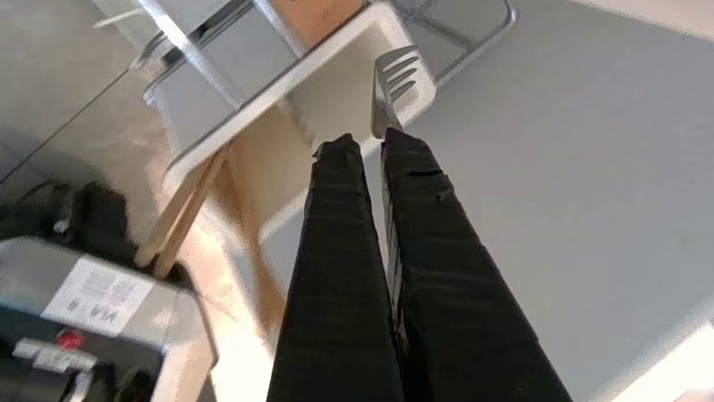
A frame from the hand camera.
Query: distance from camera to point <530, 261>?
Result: 268 mm
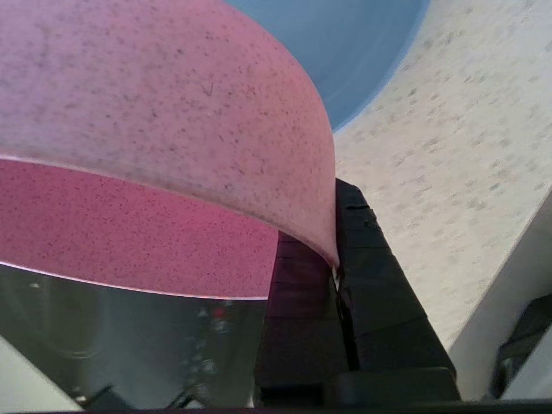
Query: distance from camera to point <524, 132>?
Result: 165 mm
